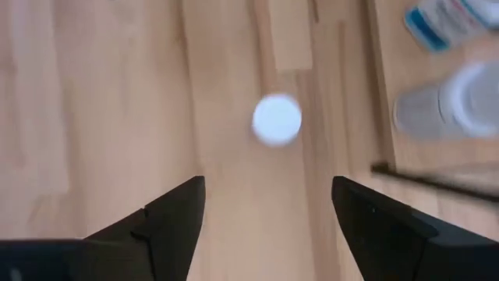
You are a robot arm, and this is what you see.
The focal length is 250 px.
[request] Which horizontal side of the robot's hand does the white cap at (x=277, y=112) occupy in the photo?
[reply] Right.
[request] In this photo, is the white-capped bottle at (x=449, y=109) on the left or the right side of the gripper?
[reply] Right.
